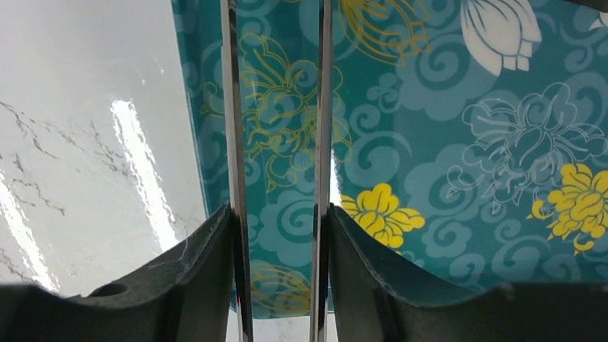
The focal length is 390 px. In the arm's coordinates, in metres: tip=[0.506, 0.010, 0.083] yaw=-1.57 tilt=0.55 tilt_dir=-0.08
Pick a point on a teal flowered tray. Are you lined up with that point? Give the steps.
Teal flowered tray: pixel (471, 74)
Going straight down, the gripper lands at: (275, 163)
Gap right in the picture ≈ 0.099 m
Gap up in the picture ≈ 0.046 m
Picture right, in the arm's axes = (cos(yaw), sin(yaw)) = (cos(-1.57), sin(-1.57)) = (0.001, -1.000)
Picture up, in the arm's axes = (-sin(yaw), cos(yaw)) = (1.000, 0.001)
Move = gap right × picture right + gap up × picture up = 0.099 × (0.001, -1.000) + 0.046 × (1.000, 0.001) = (0.046, -0.099) m
Goal = tip + move = (0.506, 0.010) + (0.046, -0.099) = (0.552, -0.089) m
Length of the move = √(0.046² + (-0.099)²) = 0.109 m
Lined up (within 0.02 m)? 0.109 ≥ 0.02, so no
